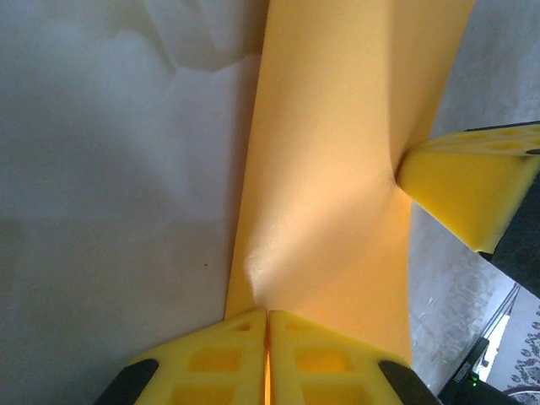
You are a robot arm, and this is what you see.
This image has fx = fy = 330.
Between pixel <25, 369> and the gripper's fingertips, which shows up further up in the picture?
The gripper's fingertips are further up in the picture.
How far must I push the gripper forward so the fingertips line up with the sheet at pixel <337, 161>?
I'd say 2.4 cm.
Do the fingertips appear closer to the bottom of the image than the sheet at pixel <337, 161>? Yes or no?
Yes.
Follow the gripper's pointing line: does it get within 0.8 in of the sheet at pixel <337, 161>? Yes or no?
no
